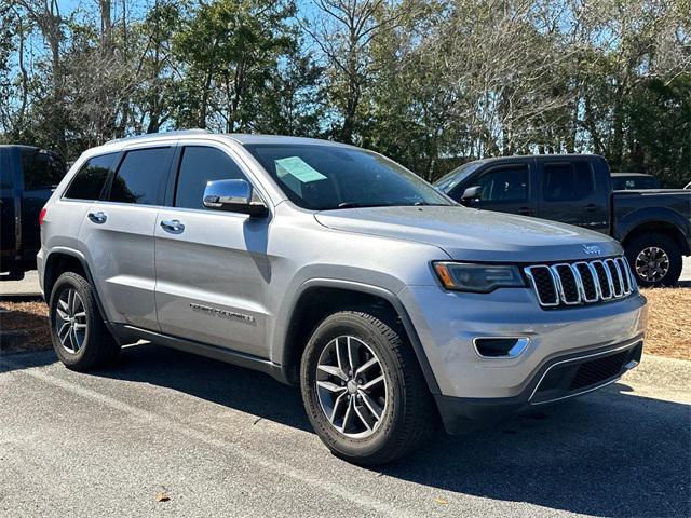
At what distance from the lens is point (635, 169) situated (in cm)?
3105

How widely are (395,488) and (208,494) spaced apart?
0.93 meters

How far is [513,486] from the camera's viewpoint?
3607mm

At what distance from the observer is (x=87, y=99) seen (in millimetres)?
23281

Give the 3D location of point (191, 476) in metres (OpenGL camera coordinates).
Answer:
(-0.80, -1.14, -3.69)

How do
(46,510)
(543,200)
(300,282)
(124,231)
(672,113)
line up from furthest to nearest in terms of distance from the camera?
(672,113) > (543,200) > (124,231) > (300,282) > (46,510)

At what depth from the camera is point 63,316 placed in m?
5.93

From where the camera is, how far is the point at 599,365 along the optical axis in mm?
3764

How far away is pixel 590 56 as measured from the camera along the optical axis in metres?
27.5

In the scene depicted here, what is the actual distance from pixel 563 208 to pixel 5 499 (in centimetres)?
823

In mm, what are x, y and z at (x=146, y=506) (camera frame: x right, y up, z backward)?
(-940, -1170, -3332)

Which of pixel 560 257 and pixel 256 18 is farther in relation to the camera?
pixel 256 18

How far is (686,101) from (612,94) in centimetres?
323

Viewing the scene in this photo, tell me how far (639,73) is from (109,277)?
2924cm

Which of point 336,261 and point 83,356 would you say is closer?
point 336,261

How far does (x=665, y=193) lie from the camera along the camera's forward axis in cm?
1020

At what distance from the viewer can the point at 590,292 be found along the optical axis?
12.2ft

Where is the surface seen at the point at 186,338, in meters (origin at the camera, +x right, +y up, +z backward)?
(-1.09, -0.54, -4.82)

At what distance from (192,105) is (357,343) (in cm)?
2254

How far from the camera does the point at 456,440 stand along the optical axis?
169 inches

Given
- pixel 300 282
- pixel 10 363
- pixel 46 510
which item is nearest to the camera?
pixel 46 510

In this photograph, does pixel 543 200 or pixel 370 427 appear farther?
pixel 543 200

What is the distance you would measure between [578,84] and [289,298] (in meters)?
26.9
